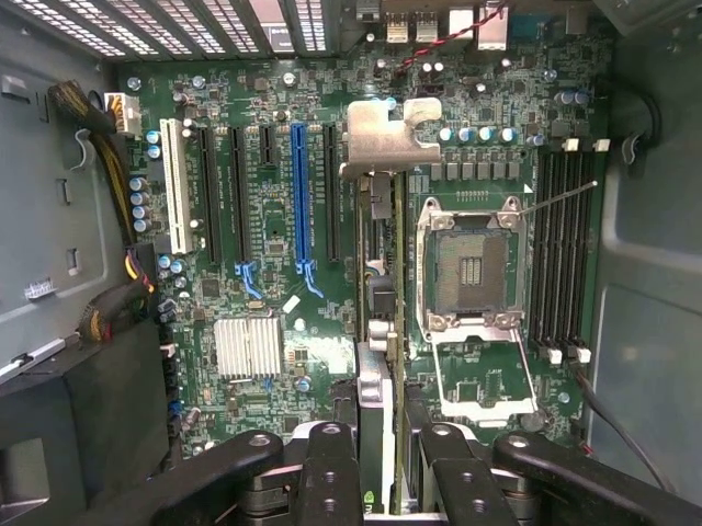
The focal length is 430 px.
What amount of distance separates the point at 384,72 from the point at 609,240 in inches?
7.48

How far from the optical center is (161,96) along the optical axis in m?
0.278

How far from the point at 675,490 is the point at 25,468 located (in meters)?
0.328

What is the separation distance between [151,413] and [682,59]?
36.8 cm

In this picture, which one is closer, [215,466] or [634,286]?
[215,466]

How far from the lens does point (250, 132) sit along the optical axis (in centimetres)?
28.4

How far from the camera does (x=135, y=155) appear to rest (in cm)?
28.4

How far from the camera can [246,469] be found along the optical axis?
93 millimetres

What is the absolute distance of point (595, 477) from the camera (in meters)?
0.089

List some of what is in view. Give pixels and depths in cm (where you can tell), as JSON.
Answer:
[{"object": "motherboard", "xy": [274, 224], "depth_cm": 29.4}, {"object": "gpu", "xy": [377, 285]}]

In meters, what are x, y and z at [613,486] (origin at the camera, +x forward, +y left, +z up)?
(0.086, -0.053, -0.044)

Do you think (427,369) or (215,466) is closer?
(215,466)

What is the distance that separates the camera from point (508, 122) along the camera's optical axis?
11.24 inches

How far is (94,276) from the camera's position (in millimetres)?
259

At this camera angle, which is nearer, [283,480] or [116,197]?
[283,480]

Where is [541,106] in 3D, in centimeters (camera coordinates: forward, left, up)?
(28.4, -12.7, 10.7)

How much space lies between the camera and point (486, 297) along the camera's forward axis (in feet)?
0.999

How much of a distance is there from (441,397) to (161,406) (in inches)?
7.25
